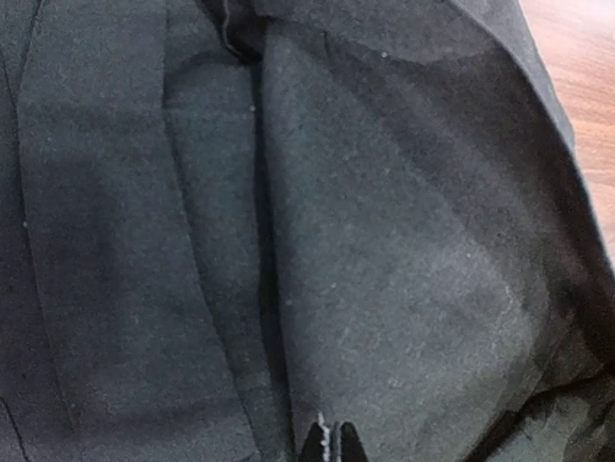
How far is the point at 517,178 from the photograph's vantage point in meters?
0.139

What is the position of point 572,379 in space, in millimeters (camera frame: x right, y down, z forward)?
(125, 71, 159)

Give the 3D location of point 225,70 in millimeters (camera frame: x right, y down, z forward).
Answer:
(-23, -44, 106)

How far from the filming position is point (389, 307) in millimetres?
117

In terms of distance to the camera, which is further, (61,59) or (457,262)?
(457,262)

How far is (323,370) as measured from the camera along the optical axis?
111 mm

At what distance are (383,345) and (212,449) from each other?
60 millimetres

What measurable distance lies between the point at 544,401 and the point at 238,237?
0.474 ft

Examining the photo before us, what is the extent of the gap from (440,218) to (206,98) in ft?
0.258

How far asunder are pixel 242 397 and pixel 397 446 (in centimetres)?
5.3

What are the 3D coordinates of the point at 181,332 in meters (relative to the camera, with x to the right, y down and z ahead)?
(-0.034, 0.027, 0.105)

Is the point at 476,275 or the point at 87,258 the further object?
the point at 476,275

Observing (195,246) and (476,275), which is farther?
(476,275)

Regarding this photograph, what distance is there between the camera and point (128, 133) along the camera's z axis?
96 mm

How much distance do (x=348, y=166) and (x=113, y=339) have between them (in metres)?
0.080

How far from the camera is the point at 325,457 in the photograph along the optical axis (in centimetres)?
7.6

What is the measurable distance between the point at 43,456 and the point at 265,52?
0.449 ft

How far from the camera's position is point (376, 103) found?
119 millimetres

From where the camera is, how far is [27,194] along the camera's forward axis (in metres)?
0.092

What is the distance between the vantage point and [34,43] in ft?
0.292

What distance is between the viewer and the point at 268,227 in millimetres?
110
